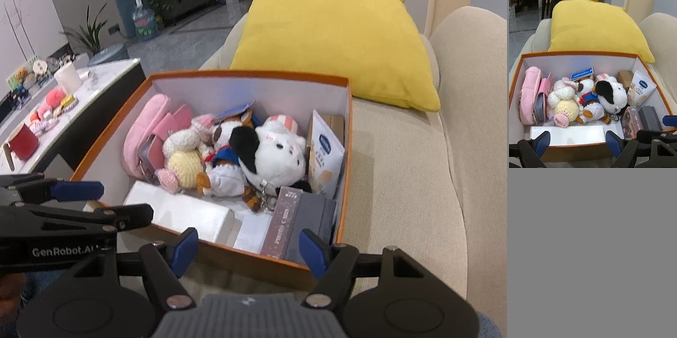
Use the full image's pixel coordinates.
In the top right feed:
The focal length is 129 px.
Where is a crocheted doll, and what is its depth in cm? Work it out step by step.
Location: (564, 101)
Edges: (556, 123), (576, 83)
Size in the image = sqrt((576 - 556)^2 + (123 - 83)^2) = 45 px
True size: about 9.1 cm
Depth = focal length * true size / size in the image = 129 * 9.1 / 45 = 26.1 cm
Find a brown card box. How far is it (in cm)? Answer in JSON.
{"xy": [631, 121], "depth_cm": 24.7}
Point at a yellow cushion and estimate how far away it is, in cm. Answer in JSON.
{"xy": [595, 30], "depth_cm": 43.7}
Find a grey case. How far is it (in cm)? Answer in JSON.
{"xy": [650, 118], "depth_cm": 23.0}
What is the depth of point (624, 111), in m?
0.296
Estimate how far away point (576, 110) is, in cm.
25.9
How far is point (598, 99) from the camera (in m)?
0.280
